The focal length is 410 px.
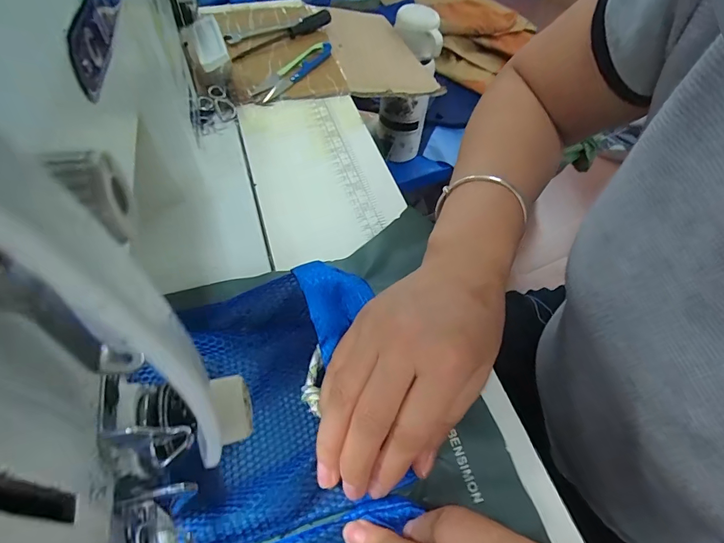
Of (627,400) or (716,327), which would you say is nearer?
(716,327)

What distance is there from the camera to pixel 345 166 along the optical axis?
379 millimetres

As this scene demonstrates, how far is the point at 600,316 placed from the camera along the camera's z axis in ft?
0.79

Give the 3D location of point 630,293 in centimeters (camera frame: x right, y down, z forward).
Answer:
(14.4, 1.2, 22.0)

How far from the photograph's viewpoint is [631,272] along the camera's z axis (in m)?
0.22

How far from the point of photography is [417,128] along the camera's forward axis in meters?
0.68

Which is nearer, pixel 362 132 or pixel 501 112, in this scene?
pixel 501 112

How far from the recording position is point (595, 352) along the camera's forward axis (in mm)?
254

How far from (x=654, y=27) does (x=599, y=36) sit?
1.57 inches

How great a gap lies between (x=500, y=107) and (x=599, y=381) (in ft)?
0.71

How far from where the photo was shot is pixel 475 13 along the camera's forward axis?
3.154 ft

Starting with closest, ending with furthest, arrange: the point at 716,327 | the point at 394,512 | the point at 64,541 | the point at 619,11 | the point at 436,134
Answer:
the point at 716,327 < the point at 394,512 < the point at 619,11 < the point at 64,541 < the point at 436,134

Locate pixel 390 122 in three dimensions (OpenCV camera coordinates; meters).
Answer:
(0.046, -0.239, 0.659)

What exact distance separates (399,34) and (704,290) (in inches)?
19.83

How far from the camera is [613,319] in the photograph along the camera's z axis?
230 mm

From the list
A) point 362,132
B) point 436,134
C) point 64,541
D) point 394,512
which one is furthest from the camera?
point 436,134

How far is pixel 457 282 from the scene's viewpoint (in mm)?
225

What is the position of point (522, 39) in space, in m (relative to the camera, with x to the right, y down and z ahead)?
(0.382, -0.553, 0.976)

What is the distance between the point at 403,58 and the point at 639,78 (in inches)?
15.05

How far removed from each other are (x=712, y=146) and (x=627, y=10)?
3.82 inches

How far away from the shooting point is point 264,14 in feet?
1.71

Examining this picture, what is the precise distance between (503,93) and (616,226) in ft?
0.52
